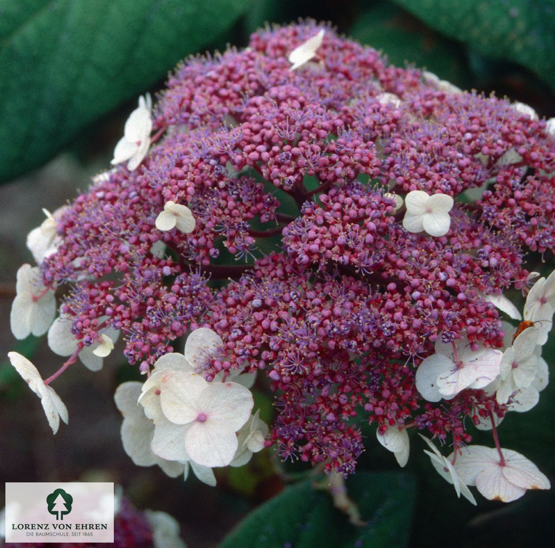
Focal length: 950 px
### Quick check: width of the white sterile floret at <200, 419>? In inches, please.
Approximately 1.1 inches.

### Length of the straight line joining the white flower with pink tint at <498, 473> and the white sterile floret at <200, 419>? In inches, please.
3.3 inches or so.

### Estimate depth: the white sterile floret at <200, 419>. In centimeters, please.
Somewhere near 25.2 centimeters.

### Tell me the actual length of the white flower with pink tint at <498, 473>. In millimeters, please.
I'd guess 29 millimeters.

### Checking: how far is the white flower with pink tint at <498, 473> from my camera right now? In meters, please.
Depth: 0.260 meters.

